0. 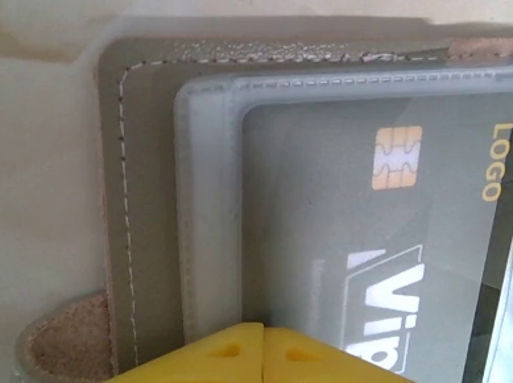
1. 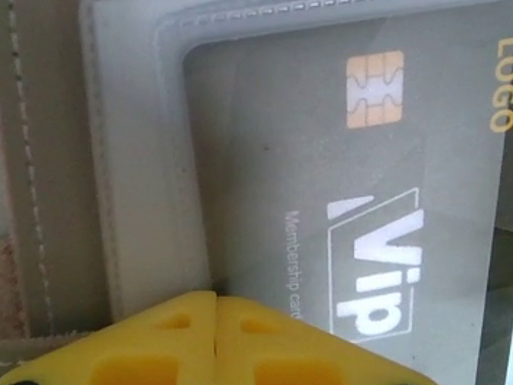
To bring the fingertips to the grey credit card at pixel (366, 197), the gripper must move 24 mm to the right, 21 mm up and 6 mm forward.
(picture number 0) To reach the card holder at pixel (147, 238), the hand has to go left.
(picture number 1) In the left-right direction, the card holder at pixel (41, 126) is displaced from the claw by 23 mm to the left.
